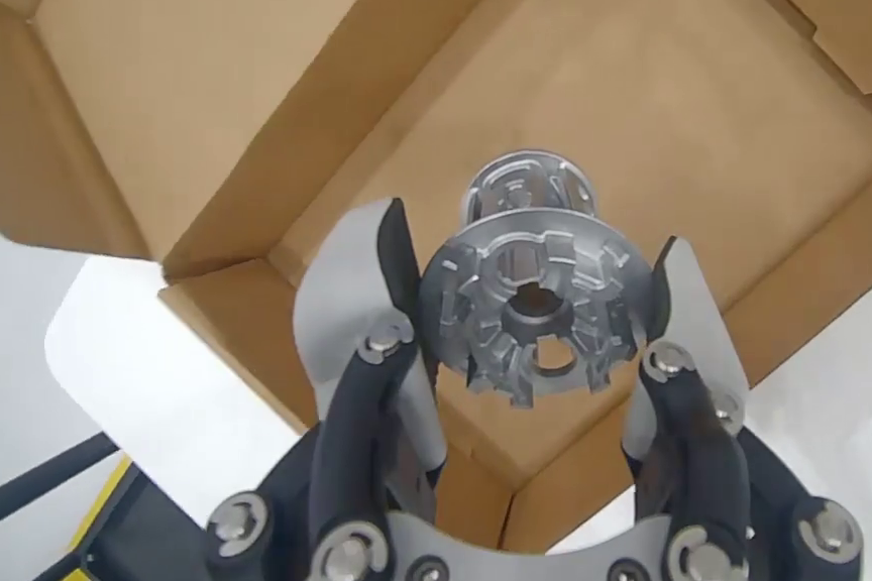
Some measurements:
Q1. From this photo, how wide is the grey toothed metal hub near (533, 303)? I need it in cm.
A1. 5.4 centimeters, roughly.

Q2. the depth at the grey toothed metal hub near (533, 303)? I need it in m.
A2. Estimated at 0.127 meters.

